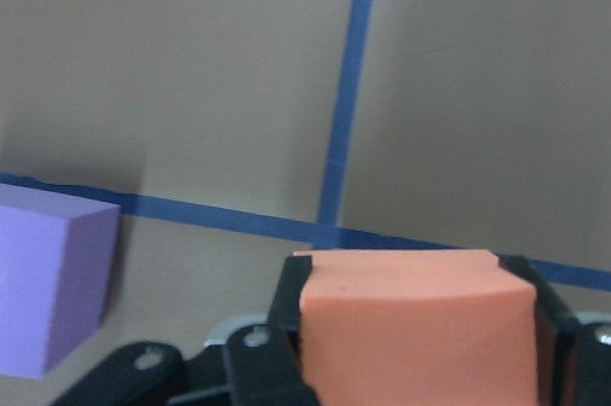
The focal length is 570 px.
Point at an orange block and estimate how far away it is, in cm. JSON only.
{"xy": [419, 340], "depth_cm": 12.9}
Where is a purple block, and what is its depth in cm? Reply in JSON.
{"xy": [41, 244], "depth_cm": 20.0}
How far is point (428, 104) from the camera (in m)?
0.28
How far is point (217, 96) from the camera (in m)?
0.27
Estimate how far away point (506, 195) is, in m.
0.28
